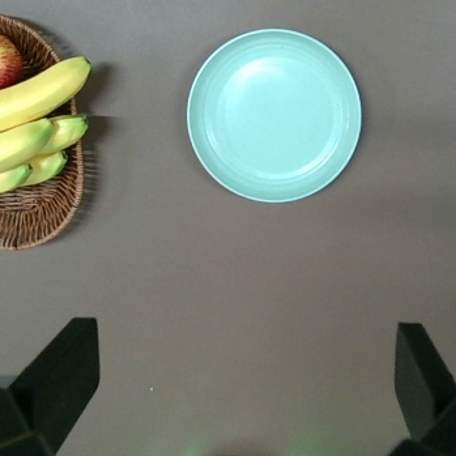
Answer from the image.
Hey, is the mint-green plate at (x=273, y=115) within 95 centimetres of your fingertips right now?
yes
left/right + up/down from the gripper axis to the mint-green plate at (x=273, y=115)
right: 0.2 centimetres; up: 7.6 centimetres
